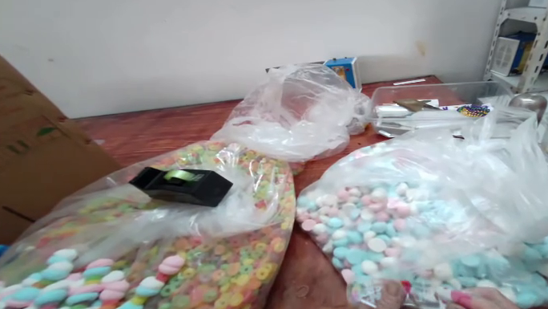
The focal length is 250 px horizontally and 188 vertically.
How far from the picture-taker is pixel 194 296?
0.40m

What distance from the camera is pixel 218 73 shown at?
3.904 ft

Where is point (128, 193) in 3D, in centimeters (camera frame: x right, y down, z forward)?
(-26.3, 9.5, 60.2)

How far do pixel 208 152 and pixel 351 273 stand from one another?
1.443 ft

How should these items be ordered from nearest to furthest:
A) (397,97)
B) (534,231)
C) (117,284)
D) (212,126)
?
(534,231), (117,284), (397,97), (212,126)

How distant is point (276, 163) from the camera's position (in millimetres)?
555

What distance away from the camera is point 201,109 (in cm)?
121.3

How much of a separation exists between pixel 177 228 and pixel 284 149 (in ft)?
0.76

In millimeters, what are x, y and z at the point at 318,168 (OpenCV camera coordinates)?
(118, 48, 667)

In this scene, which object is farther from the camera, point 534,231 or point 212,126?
point 212,126

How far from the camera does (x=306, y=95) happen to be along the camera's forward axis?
0.69 m

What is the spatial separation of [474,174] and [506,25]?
971mm

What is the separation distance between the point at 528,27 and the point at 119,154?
158.5 centimetres

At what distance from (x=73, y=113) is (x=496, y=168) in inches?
64.94

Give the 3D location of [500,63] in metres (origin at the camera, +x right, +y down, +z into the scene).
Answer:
(0.902, -0.491, 0.777)

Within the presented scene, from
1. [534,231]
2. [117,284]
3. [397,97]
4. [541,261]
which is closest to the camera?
[534,231]

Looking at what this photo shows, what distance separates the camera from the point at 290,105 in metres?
0.70

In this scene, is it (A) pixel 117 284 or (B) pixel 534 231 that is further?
(A) pixel 117 284

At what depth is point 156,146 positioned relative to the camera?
1.01 meters

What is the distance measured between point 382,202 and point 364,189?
0.07 meters

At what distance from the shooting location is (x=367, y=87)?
3.414 feet

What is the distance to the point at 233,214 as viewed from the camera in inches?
17.18

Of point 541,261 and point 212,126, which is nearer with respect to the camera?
point 541,261
